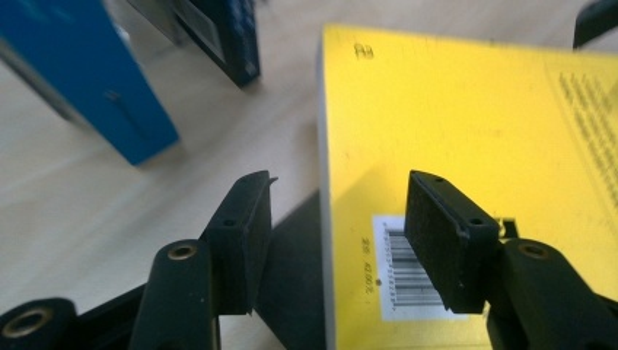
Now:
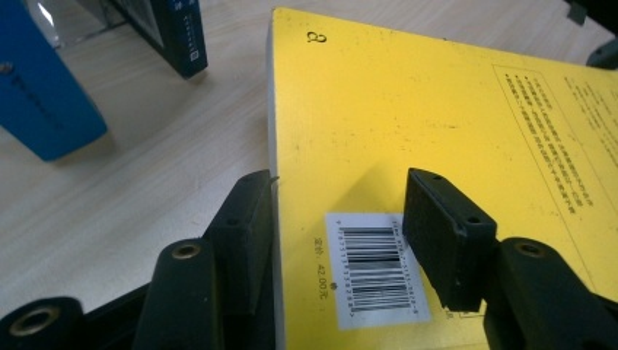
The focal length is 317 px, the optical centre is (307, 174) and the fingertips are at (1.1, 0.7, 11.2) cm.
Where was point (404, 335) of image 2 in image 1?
[440, 329]
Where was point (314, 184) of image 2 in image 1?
[361, 191]
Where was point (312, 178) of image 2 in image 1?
[360, 186]
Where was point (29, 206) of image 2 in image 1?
[122, 202]
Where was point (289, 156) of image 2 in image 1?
[339, 164]
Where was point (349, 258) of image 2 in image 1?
[393, 258]
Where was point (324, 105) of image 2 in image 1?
[370, 118]
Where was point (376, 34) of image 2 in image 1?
[421, 42]
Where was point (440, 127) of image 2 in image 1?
[485, 133]
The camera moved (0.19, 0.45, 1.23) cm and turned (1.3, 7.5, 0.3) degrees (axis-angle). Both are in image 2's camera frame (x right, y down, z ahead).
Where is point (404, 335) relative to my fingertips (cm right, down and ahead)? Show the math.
Same point in image 1: (440, 329)
Lens distortion: small
Without the rotation = (440, 329) rotated by (-1.3, -7.5, -0.3) degrees = (395, 330)
Shift in x = 395 - 404 = -9 px, too small to triangulate
Depth ≈ 8.0 cm
Right of the camera = (x - centre x) × depth / focal length = (404 - 307) × 8.0 / 317 = 2.4 cm
Down from the camera = (y - centre y) × depth / focal length = (335 - 174) × 8.0 / 317 = 4.1 cm
Offset = (right, down, depth) - fingertips = (2.4, 4.1, 8.0) - (1.1, 0.7, 11.2) = (1.3, 3.4, -3.2) cm
If I closed now, would that point be between the fingertips? no
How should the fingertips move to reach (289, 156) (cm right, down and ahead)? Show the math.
Same point in image 1: (339, 164)
Lens distortion: small
Without the rotation = (339, 164) rotated by (-1.3, -7.5, -0.3) degrees = (297, 171)
Shift in y = 171 - 156 = 15 px
Pixels from centre = 171 - 174 = -3 px
Depth = (focal length × move down - pixels from centre × move ahead) / shift = (317 × 0.45 - (-3) × 1.23) / 15 = (142.65 - (-3.69)) / 15 = 146.34 / 15 = 9.8 cm
Right of the camera = (x - centre x) × depth / focal length = (289 - 307) × 9.8 / 317 = -0.6 cm
Down from the camera = (y - centre y) × depth / focal length = (156 - 174) × 9.8 / 317 = -0.6 cm
Offset = (right, down, depth) - fingertips = (-0.6, -0.6, 9.8) - (1.1, 0.7, 11.2) = (-1.7, -1.3, -1.4) cm
If I closed now, would that point be between the fingertips? maybe
